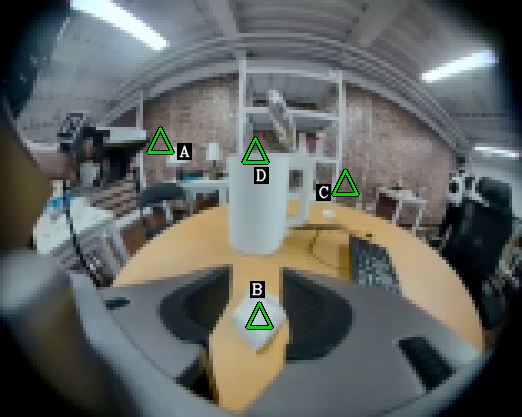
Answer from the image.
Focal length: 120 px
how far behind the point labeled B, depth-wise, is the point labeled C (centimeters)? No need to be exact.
approx. 146 cm

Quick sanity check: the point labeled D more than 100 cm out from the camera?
yes

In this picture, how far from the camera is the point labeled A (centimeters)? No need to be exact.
approx. 166 cm

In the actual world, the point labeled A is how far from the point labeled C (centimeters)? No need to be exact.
approx. 312 cm

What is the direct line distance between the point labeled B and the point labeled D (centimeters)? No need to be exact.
approx. 174 cm

